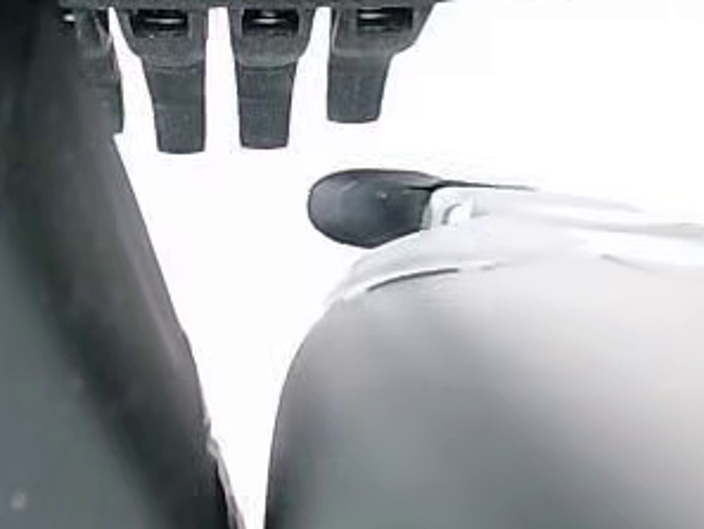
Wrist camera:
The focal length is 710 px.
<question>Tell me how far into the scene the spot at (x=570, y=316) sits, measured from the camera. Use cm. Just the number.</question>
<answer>15</answer>
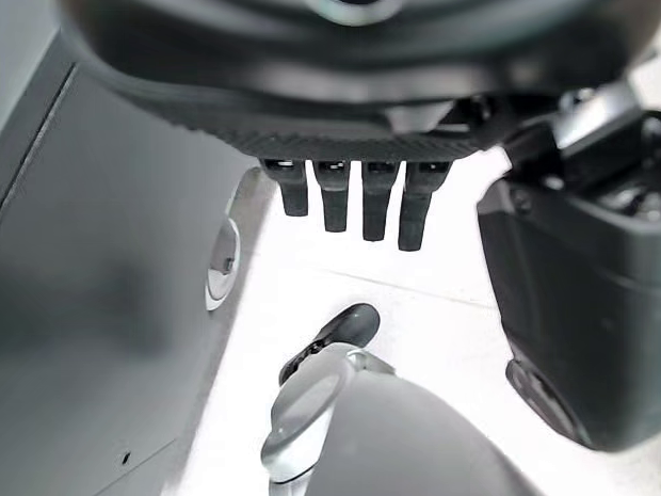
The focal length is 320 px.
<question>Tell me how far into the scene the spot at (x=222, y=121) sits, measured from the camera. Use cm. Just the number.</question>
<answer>6</answer>
